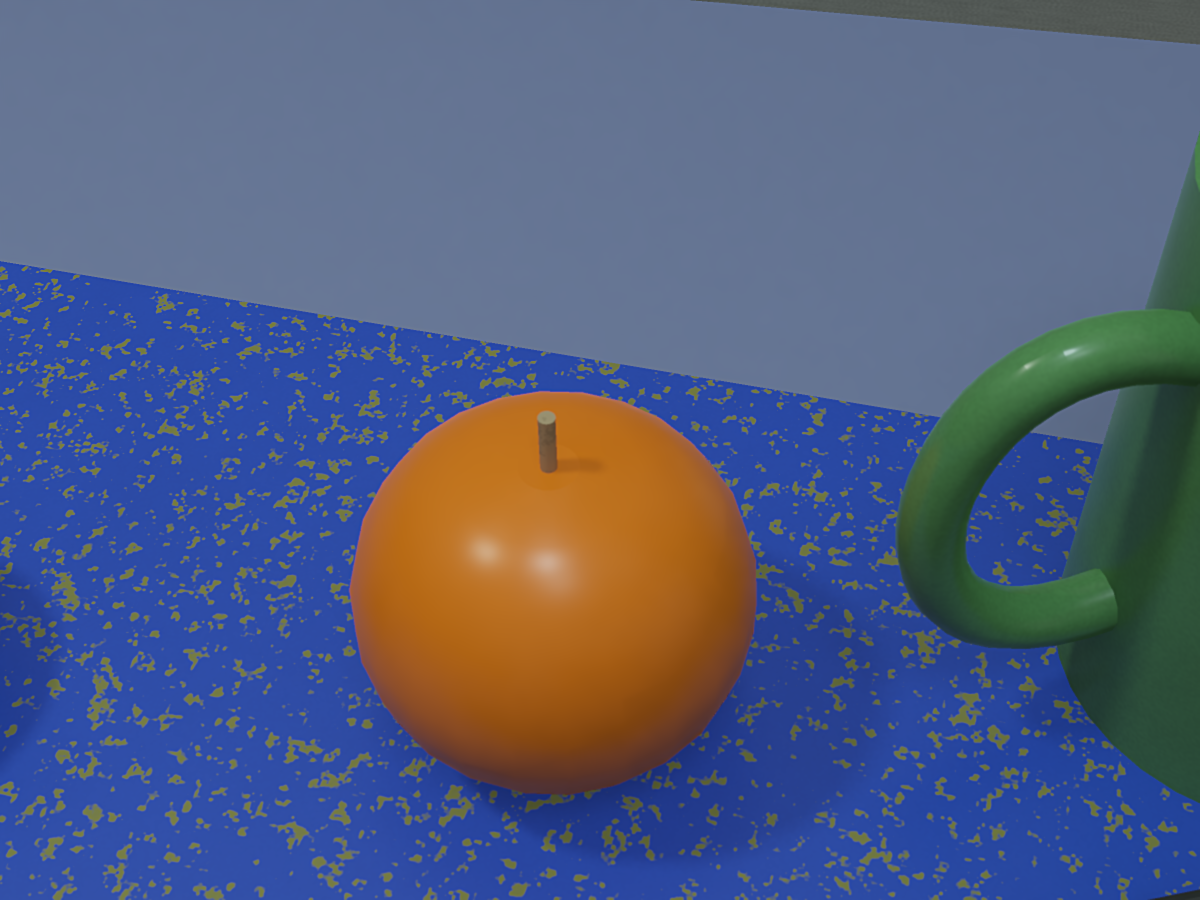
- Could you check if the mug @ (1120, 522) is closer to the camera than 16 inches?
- yes
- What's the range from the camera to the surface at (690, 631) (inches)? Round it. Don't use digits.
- nine inches
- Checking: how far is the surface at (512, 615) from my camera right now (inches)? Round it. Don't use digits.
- nine inches
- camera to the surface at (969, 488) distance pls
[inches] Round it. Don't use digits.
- nine inches
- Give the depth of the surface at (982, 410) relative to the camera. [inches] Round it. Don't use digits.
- nine inches
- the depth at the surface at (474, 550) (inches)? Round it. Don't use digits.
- nine inches
